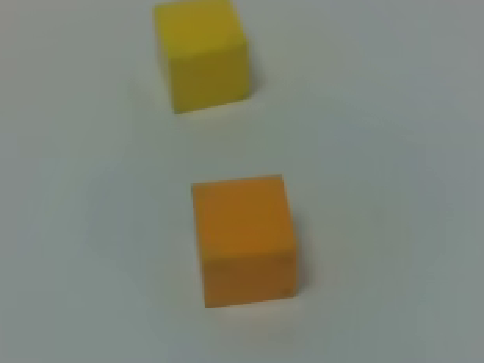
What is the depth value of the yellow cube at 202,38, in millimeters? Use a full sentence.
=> The yellow cube at 202,38 has a depth from the camera of 465 millimeters.
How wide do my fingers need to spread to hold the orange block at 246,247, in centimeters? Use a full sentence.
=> Measured across, the orange block at 246,247 comes to 3.9 centimeters.
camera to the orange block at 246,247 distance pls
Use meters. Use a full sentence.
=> From the viewpoint of this photo, the orange block at 246,247 is 0.389 meters away.
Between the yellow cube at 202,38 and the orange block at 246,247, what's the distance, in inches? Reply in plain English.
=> Straight-line distance, the yellow cube at 202,38 to the orange block at 246,247: 5.1 inches.
